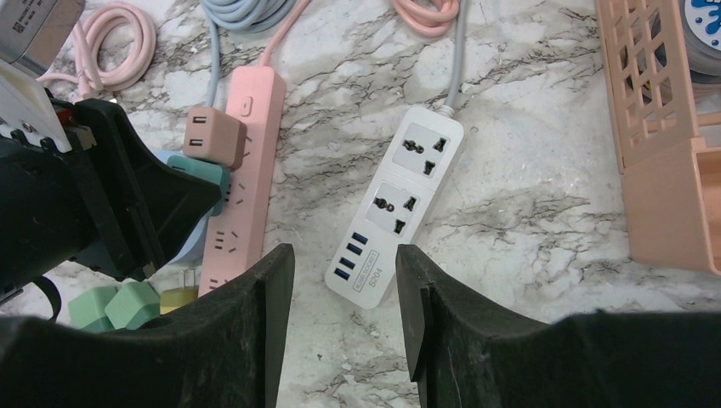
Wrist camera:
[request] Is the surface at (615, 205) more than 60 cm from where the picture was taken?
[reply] No.
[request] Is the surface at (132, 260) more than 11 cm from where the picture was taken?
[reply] Yes.
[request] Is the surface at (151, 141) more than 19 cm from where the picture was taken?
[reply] Yes.
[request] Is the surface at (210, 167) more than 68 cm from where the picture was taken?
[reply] No.
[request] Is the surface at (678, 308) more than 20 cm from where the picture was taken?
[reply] Yes.
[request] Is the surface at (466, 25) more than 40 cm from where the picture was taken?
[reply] No.
